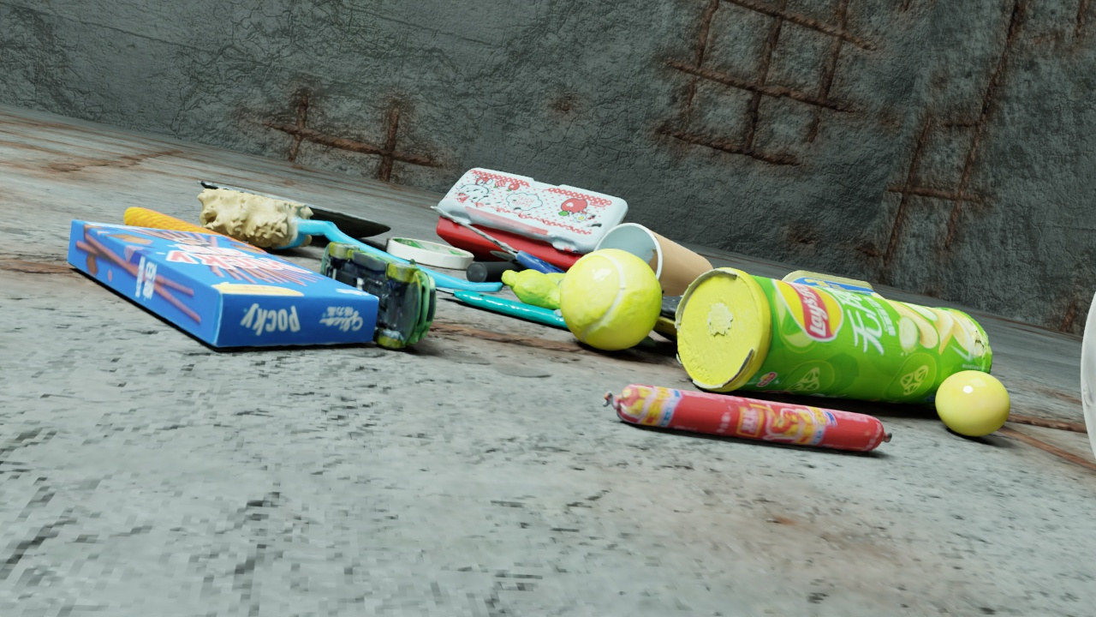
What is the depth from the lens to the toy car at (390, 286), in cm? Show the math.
Edge pixels: (321, 272), (435, 308)
Real size parallel to the image plane ≈ 6.4 cm
Size in the image = √((435 − 321)² + (308 − 272)²) = 120 px
Focal length ≈ 790 px
Depth = focal length × real size ÷ size in the image = 790 × 6.4 ÷ 120 = 42.1 cm
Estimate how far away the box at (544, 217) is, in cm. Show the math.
Edge pixels: (437, 203), (602, 238)
Real size parallel to the image plane ≈ 17.7 cm
Size in the image = √((602 − 437)² + (238 − 203)²) = 169 px
Depth = focal length × real size ÷ size in the image = 790 × 17.7 ÷ 169 = 82.7 cm
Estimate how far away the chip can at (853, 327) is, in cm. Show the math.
Edge pixels: (675, 327), (991, 347)
Real size parallel to the image plane ≈ 20.1 cm
Size in the image = √((991 − 675)² + (347 − 327)²) = 317 px
Depth = focal length × real size ÷ size in the image = 790 × 20.1 ÷ 317 = 50.1 cm
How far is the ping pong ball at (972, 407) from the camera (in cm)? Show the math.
Edge pixels: (934, 403), (1010, 403)
Real size parallel to the image plane ≈ 4.6 cm
Size in the image = 1010 − 934 = 76 px
Depth = focal length × real size ÷ size in the image = 790 × 4.6 ÷ 76 = 47.8 cm
